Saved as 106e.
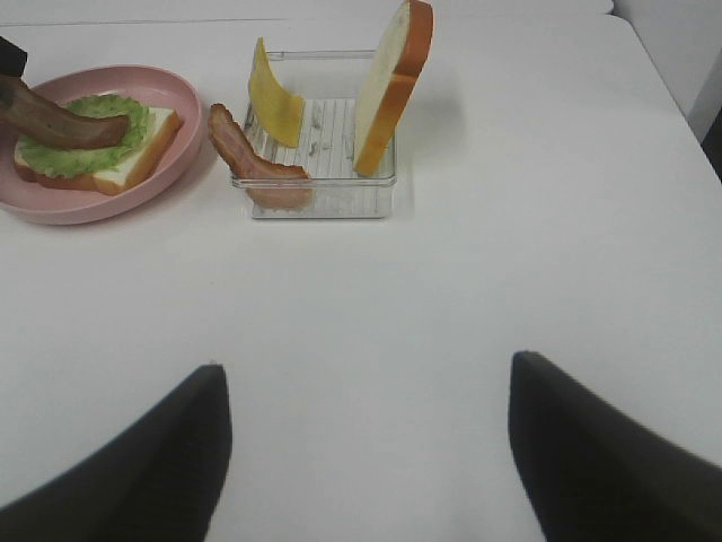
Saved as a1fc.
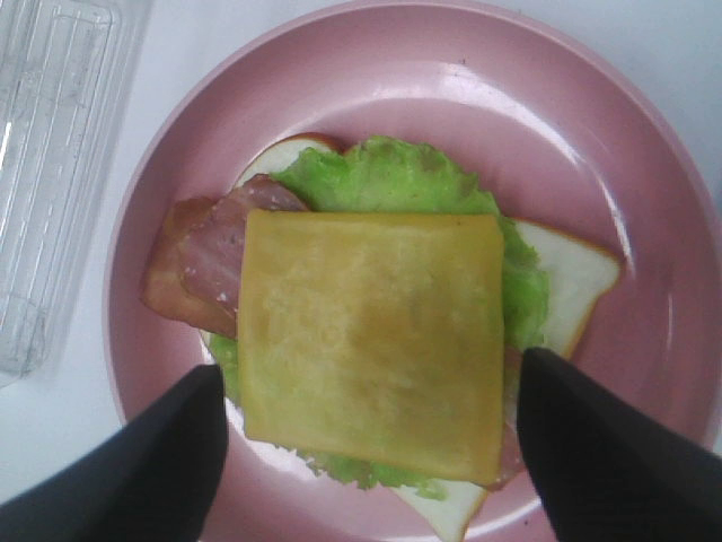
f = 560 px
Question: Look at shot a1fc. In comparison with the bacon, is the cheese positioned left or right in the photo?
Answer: right

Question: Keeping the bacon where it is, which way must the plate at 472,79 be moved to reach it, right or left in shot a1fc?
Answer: left

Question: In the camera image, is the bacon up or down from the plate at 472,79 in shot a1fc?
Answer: down

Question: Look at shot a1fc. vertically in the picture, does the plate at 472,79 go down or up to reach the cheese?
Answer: down

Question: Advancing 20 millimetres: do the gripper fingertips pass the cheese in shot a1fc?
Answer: no

